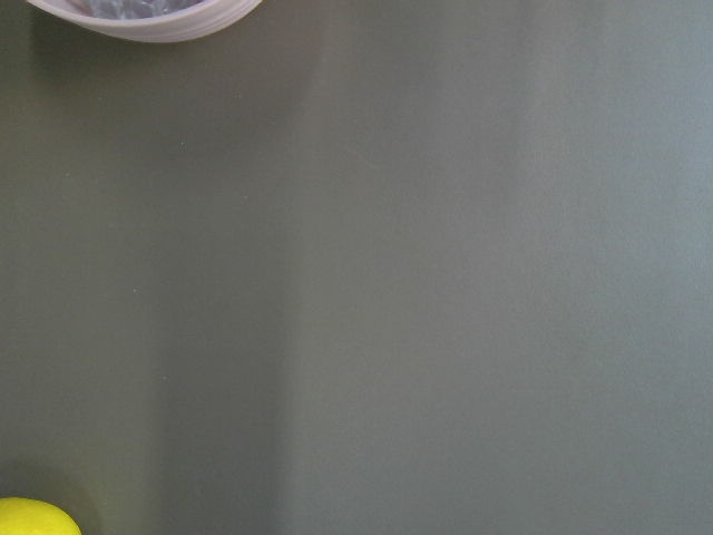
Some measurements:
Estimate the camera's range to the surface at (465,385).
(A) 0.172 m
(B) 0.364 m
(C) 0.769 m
B
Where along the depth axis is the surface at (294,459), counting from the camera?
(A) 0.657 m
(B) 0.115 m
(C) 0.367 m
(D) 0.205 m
C
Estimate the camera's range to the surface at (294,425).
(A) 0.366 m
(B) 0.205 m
A
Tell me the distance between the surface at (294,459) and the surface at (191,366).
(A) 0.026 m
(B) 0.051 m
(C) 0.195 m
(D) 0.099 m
D
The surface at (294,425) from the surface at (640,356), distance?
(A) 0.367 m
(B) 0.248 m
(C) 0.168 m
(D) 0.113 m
B
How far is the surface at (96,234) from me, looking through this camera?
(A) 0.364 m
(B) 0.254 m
A
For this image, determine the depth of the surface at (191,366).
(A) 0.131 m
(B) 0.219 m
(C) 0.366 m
C
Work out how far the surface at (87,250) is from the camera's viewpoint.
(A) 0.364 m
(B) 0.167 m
A
